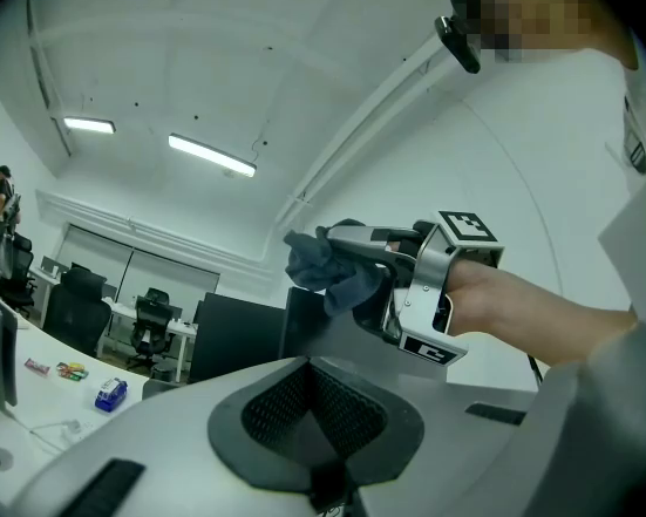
> Point to the cloth, then give the depth in meters.
[324, 266], 0.21 m
> Pixel [357, 236]: less than 0.3 m from camera? Write 1 for yes and 0 for no.
1
